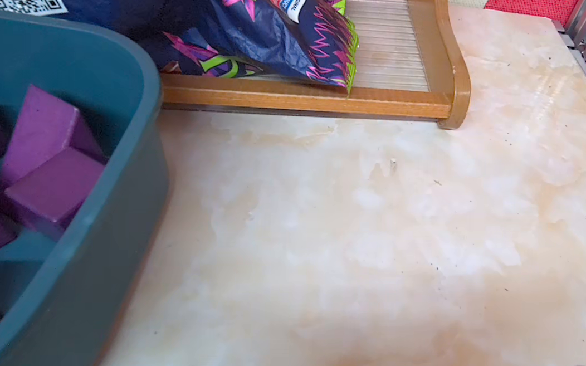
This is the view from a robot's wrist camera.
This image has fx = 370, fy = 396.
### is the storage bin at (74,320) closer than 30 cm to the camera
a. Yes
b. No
a

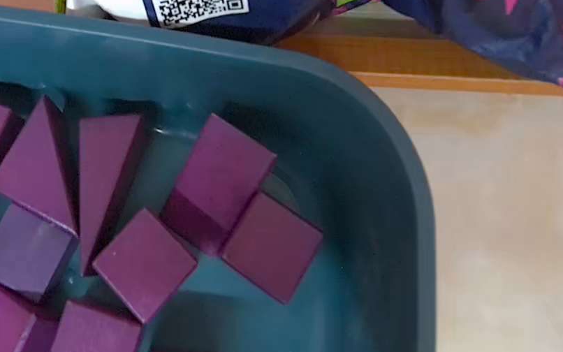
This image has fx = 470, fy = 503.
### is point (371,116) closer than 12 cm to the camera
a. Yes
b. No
b

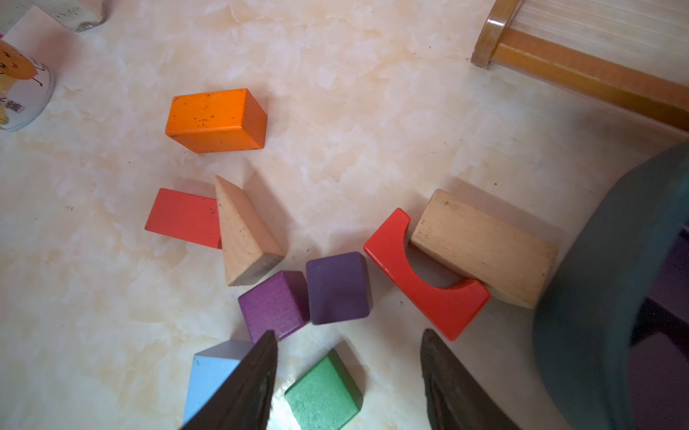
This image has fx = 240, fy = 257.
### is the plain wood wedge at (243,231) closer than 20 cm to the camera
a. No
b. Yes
b

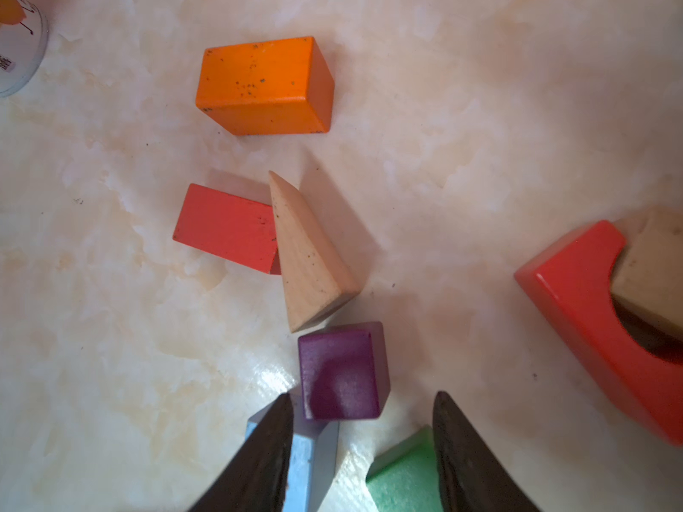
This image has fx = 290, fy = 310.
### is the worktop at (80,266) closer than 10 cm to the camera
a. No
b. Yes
a

